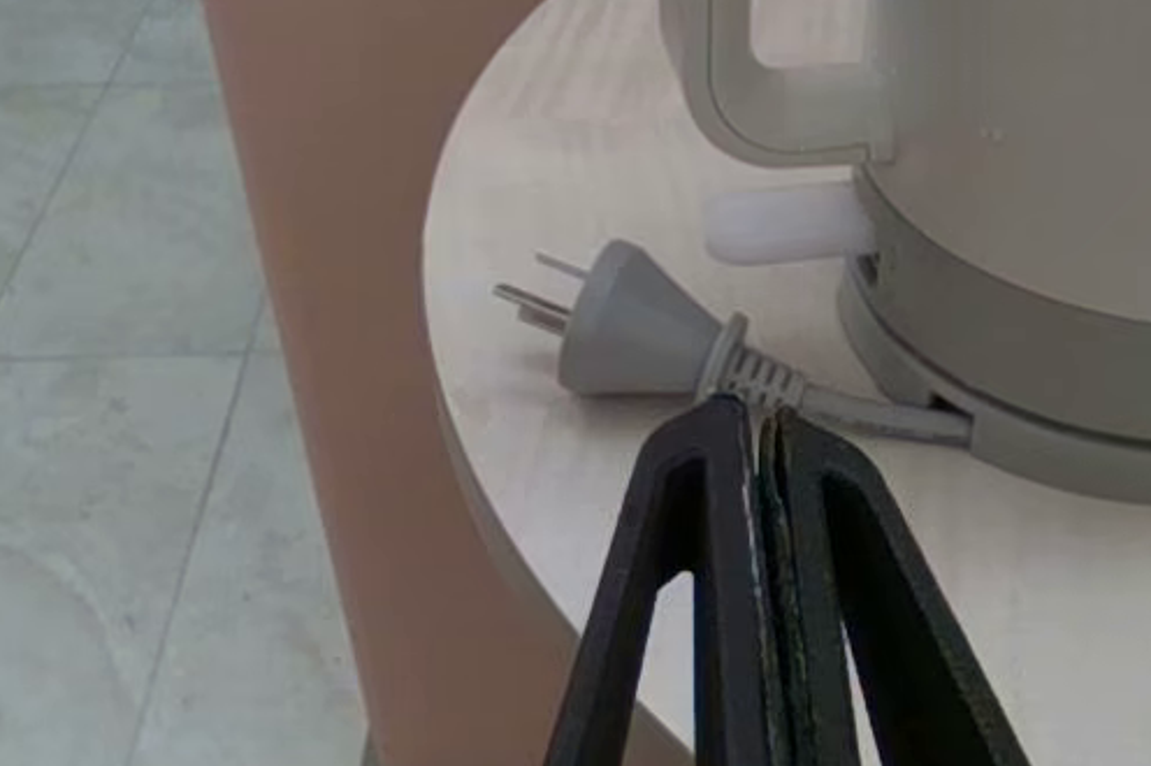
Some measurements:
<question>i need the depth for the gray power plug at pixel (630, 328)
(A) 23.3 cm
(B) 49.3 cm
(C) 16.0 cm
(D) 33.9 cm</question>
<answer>(D)</answer>
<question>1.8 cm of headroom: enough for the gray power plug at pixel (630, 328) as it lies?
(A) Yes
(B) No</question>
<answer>(B)</answer>
